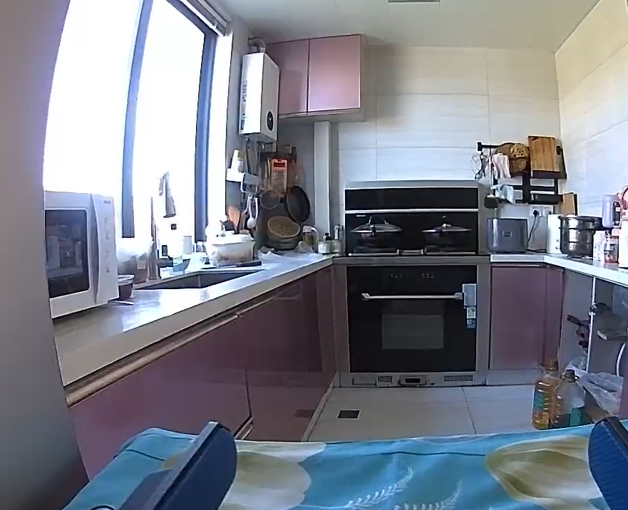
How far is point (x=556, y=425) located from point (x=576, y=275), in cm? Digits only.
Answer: 73.3
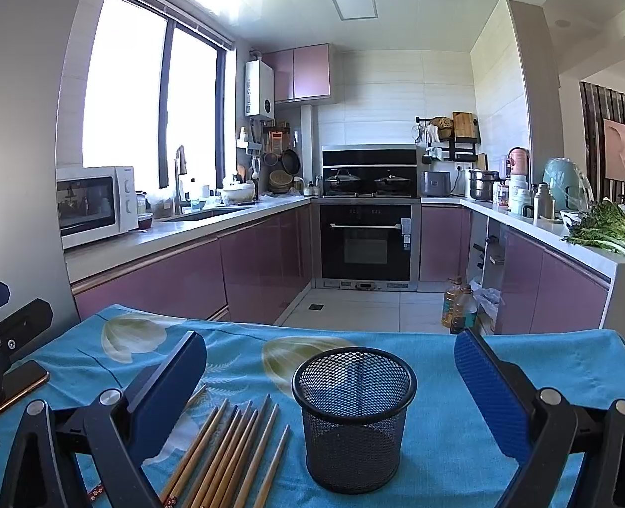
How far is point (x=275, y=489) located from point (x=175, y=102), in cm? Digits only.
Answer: 222.0
